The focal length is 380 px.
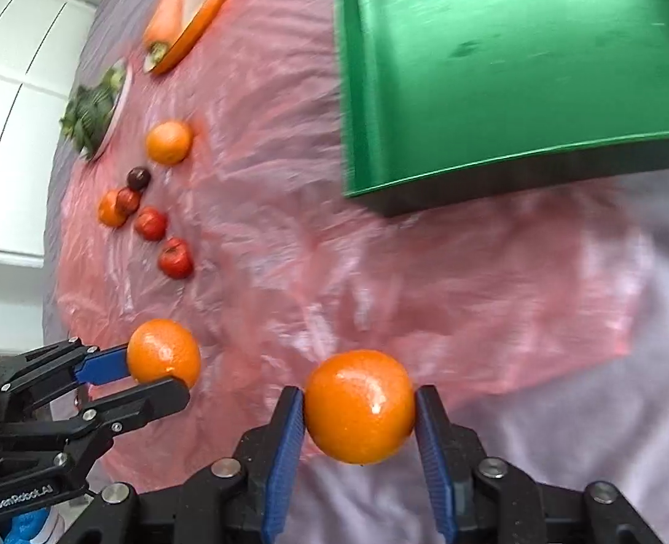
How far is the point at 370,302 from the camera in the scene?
17.9cm

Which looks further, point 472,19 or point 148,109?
point 148,109

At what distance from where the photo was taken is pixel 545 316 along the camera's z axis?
0.413 ft

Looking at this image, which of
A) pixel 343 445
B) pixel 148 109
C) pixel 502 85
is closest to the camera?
pixel 343 445

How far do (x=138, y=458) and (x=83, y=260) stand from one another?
0.275 metres

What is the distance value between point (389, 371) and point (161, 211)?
0.303 metres

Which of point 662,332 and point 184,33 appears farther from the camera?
point 184,33

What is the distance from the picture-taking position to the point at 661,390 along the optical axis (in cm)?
9.9

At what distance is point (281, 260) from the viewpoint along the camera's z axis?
0.703ft

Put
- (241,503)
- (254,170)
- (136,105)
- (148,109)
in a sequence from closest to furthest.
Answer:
(241,503), (254,170), (148,109), (136,105)

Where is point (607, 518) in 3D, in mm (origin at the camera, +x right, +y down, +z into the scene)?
(55, 49, 49)

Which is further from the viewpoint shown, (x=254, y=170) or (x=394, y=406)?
(x=254, y=170)

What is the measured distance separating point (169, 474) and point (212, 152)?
0.284m

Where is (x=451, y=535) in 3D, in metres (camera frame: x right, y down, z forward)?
(0.023, 0.052, 0.059)

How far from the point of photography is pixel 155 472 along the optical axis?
1.019 feet

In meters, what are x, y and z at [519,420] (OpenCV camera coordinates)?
(0.076, 0.061, 0.134)

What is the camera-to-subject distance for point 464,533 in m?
0.058

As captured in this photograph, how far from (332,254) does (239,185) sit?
0.097 metres

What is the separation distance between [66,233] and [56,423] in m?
0.516

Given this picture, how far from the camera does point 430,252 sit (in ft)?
0.554

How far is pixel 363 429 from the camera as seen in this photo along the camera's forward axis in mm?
99

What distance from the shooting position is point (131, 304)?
346mm

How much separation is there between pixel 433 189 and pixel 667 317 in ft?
0.369
